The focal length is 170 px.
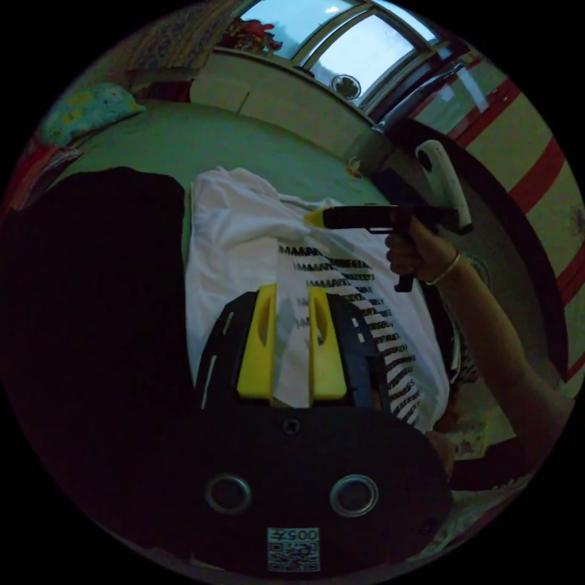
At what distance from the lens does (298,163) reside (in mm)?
691

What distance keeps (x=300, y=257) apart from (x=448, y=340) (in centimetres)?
68.6

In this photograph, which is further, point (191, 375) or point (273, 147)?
point (273, 147)

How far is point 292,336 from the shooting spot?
0.264 m

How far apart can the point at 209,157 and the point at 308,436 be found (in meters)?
0.646

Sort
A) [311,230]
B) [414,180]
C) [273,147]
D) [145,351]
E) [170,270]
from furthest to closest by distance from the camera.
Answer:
[414,180]
[273,147]
[311,230]
[170,270]
[145,351]

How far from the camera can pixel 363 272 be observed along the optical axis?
463 millimetres

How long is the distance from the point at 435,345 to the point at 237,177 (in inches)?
31.79

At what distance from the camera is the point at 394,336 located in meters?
0.379

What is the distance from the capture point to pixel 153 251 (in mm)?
155

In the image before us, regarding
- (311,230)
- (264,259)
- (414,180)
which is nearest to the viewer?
(264,259)

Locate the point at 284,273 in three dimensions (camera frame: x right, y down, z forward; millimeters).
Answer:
(-20, -45, 305)

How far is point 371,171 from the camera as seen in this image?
158.0 cm

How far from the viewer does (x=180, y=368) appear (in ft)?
0.496

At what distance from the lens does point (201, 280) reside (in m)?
0.204

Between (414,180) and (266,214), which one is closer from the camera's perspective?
(266,214)

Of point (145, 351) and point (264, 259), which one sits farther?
point (264, 259)

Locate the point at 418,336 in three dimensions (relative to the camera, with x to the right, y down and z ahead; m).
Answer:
(0.401, 0.121, 0.471)

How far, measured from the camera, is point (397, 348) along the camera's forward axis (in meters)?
0.381

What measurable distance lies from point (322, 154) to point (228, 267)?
56.94 inches

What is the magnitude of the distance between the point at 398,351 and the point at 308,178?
28.63 inches

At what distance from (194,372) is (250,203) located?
31.4 cm

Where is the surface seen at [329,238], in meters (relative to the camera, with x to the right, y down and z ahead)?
(0.091, -0.161, 0.434)
